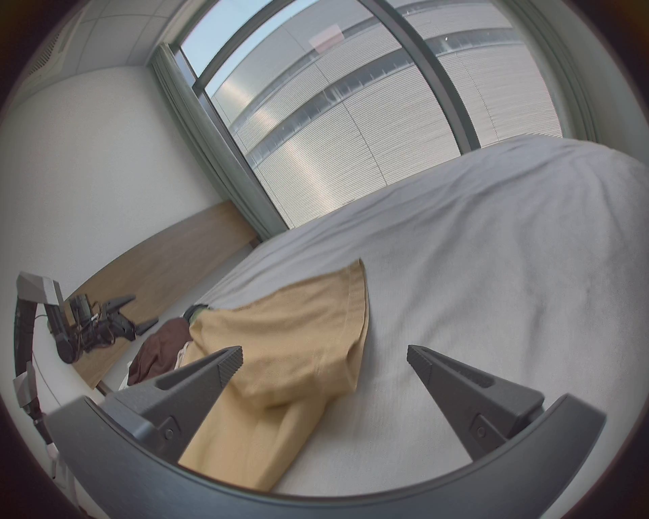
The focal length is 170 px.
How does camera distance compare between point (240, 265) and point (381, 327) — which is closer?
point (381, 327)

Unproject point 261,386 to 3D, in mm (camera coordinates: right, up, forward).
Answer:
(-51, -104, 118)

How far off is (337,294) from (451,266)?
0.511ft

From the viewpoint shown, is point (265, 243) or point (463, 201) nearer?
point (463, 201)

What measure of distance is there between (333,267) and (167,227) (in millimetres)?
1131

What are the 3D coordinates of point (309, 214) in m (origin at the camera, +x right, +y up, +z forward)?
(-0.109, 0.348, 1.307)

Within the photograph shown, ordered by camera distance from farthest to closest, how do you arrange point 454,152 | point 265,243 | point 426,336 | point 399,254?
point 265,243
point 454,152
point 399,254
point 426,336

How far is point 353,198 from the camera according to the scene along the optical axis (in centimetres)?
115.1

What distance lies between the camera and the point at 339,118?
35.81 inches

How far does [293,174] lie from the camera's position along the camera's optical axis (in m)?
1.190

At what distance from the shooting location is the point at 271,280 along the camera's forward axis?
0.484 meters

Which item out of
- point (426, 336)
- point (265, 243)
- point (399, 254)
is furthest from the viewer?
point (265, 243)

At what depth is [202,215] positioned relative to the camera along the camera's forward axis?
1.070 m

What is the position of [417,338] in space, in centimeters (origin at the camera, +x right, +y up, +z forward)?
(7.9, -6.7, 12.9)

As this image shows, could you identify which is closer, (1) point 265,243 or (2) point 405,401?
(2) point 405,401

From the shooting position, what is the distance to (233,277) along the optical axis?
836 mm

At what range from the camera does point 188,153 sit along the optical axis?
111.0cm

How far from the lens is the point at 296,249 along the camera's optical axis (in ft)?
2.049

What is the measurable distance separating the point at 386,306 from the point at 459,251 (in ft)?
0.390

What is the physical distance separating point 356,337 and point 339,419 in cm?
7.1

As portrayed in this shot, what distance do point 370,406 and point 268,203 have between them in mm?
1369

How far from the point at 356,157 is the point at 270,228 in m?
0.814

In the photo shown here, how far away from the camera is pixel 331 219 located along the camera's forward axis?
80.7 cm
